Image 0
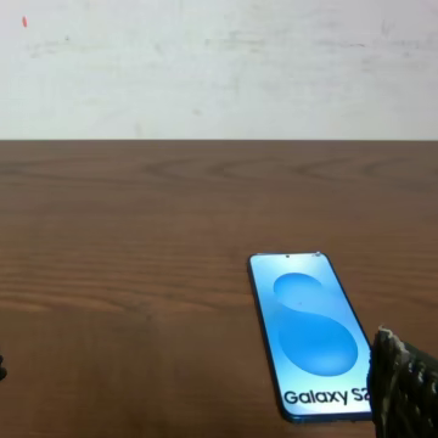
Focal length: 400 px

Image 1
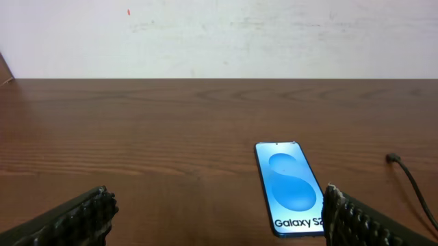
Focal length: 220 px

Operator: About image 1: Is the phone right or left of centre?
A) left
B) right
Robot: B)
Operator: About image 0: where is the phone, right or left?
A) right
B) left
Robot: A)
